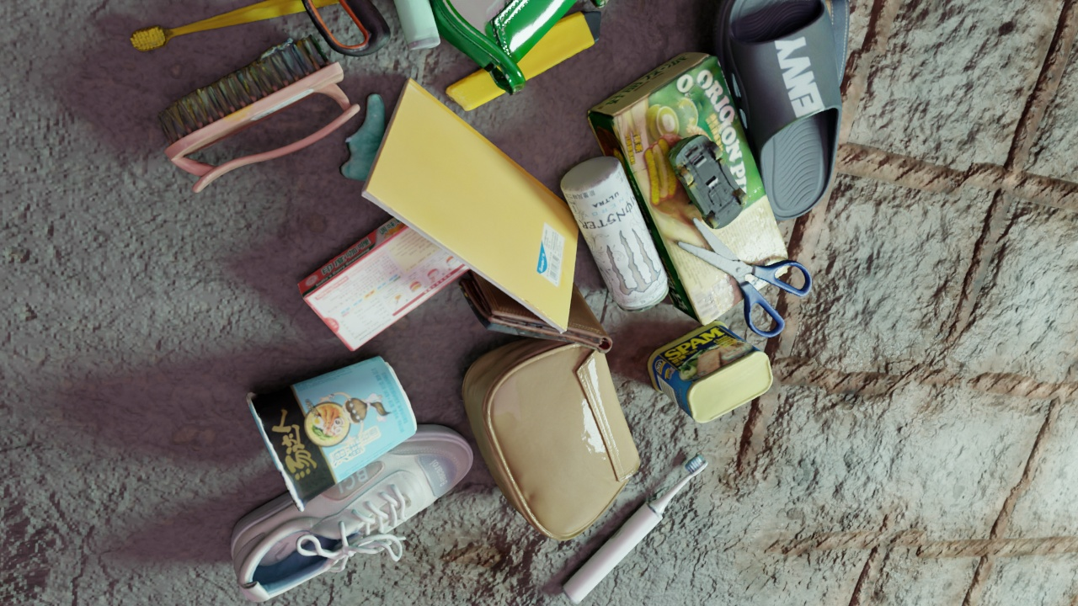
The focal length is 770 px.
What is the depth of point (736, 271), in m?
0.744
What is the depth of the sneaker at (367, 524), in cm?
71.8
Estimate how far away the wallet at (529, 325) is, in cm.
70.3
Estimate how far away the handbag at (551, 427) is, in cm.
76.0
